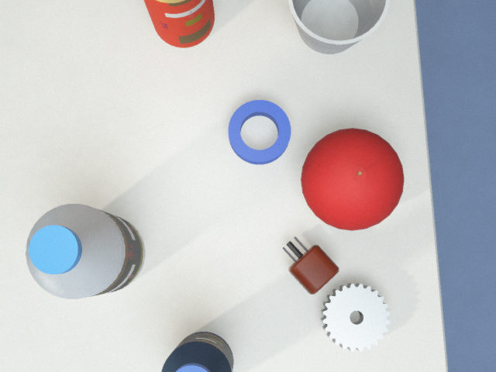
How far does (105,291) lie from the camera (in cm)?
61.1

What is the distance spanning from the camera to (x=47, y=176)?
0.721m

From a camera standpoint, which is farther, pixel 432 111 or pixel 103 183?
pixel 432 111

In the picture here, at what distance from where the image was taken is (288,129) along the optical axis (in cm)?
70.6

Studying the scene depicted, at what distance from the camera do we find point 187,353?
0.591 metres

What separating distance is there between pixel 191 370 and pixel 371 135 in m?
0.236

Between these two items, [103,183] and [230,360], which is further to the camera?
[103,183]

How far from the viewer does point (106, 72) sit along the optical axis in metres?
0.729

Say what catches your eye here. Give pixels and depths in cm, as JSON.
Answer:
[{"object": "gear", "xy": [366, 321], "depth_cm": 68.7}]

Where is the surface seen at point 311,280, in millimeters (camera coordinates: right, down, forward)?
(51, 75, 676)

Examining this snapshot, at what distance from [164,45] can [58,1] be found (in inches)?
3.93

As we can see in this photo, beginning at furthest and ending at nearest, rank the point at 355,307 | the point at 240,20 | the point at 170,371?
the point at 240,20 → the point at 355,307 → the point at 170,371

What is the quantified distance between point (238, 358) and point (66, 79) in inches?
10.93

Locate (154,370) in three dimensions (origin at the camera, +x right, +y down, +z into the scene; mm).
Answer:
(-77, 153, 706)

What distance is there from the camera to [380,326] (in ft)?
2.253

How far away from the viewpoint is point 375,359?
2.320ft

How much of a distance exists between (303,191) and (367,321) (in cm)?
11.7

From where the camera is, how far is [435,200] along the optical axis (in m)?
1.425
